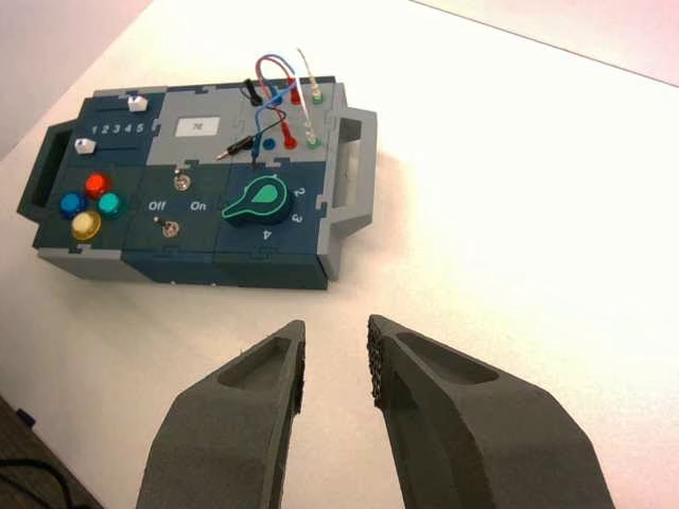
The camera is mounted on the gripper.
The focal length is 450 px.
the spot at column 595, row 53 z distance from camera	553 mm
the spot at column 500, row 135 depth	530 mm
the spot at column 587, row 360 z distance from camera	427 mm
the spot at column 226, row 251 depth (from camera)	421 mm
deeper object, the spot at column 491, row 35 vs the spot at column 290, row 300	the spot at column 491, row 35
